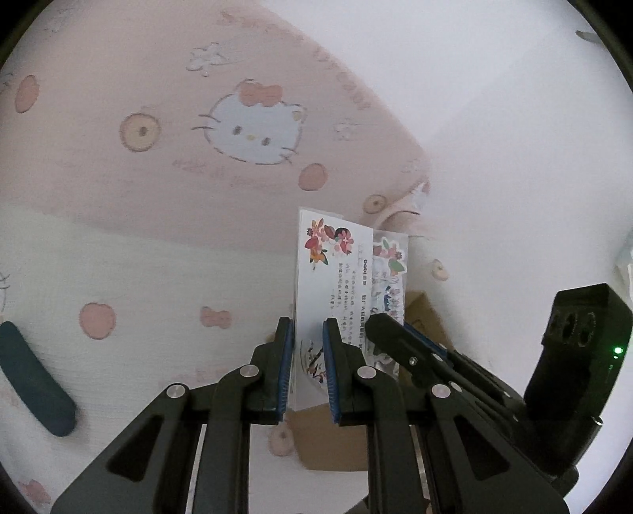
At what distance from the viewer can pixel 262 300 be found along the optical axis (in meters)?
0.44

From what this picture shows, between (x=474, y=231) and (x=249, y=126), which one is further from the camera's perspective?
(x=474, y=231)

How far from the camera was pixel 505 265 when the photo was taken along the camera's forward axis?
0.48 metres

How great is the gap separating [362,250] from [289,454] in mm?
327

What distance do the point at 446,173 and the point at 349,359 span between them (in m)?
0.72

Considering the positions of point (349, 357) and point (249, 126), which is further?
point (249, 126)

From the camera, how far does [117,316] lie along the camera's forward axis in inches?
9.73

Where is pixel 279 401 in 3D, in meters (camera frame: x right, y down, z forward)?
(-0.011, 0.044, 0.070)

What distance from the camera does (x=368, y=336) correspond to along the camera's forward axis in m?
0.14

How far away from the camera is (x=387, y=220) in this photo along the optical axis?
2.077 ft

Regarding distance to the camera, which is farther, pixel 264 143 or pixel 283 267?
pixel 283 267

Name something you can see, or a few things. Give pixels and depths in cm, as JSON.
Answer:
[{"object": "white printed card", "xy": [336, 276], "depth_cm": 14.2}]

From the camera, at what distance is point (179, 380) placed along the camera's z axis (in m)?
0.26

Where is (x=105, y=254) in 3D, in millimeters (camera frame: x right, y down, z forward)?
(-318, -16, 270)

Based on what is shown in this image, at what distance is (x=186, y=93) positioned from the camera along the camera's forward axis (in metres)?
0.26

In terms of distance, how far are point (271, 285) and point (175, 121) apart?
0.35m

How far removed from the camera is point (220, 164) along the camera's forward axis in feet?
1.21

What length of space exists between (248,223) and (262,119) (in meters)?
0.20
